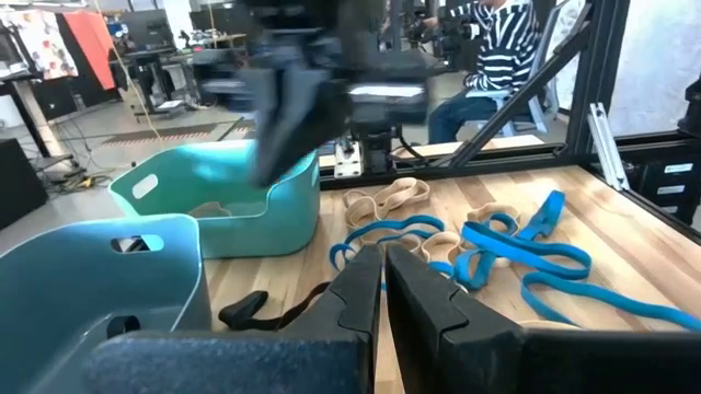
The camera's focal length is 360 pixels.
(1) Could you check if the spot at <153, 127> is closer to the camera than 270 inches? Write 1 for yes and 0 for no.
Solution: 1
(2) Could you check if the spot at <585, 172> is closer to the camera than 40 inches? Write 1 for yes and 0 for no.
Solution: 1
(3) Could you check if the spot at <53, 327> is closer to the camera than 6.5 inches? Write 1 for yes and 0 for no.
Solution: 0
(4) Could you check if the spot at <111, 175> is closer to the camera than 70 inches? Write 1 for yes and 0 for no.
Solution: 0
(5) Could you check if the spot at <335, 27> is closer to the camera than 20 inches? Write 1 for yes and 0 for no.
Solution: 1
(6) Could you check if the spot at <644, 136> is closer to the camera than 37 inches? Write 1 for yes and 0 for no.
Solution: 1
